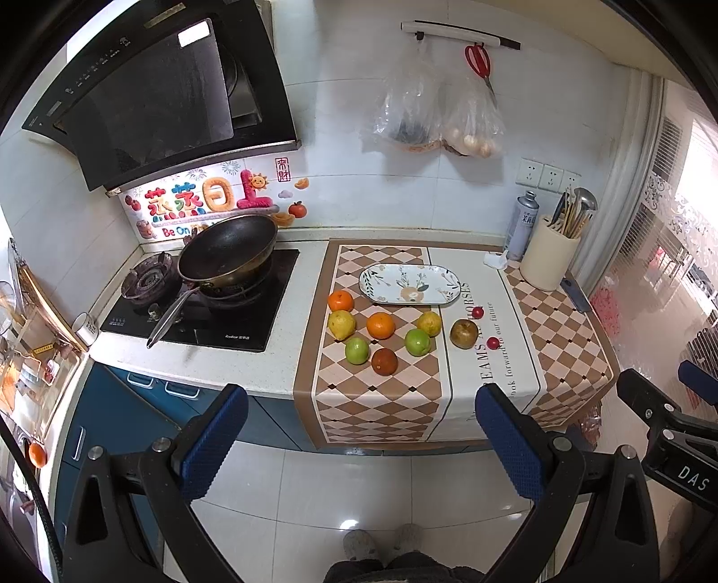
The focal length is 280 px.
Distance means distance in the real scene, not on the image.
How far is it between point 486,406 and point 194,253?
84.9 centimetres

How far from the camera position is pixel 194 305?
0.718m

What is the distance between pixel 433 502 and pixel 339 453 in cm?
49.3

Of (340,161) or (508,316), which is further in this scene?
(340,161)

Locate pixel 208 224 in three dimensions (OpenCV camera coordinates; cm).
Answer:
(-57.5, -30.3, 89.6)

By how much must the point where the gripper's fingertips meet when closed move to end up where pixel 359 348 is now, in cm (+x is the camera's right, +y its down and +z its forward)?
(-0.3, 5.7, 43.5)

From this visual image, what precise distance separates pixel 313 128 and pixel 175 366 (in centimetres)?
74.4

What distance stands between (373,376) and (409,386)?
0.260 ft

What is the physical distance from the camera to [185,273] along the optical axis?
631 millimetres

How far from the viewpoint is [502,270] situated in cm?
80.6

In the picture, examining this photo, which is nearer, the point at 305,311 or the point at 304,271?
the point at 305,311

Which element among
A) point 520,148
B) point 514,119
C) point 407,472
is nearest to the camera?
point 514,119

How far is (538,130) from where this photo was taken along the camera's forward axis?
574mm

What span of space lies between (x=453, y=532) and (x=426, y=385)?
911mm

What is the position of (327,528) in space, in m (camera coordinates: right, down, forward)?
(-0.141, 0.961, 0.882)

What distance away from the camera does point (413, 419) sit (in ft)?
1.945

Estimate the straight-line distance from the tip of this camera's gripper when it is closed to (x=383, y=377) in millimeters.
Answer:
454

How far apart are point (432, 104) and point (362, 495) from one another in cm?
141.4

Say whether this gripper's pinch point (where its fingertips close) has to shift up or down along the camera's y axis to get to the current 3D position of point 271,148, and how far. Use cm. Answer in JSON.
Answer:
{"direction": "up", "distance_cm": 44.7}

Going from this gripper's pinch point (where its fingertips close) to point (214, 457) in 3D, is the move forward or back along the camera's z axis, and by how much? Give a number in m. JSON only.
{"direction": "back", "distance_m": 0.054}

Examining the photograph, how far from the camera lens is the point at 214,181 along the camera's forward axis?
2.529 feet

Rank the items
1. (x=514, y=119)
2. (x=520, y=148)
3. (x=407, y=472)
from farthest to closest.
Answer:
(x=407, y=472), (x=520, y=148), (x=514, y=119)

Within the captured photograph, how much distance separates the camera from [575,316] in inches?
25.87

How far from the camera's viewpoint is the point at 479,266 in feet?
2.682

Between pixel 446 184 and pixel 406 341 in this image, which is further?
pixel 446 184

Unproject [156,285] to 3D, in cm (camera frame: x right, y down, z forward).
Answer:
(-69.7, -6.5, 74.8)

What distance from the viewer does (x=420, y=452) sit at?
1095 mm
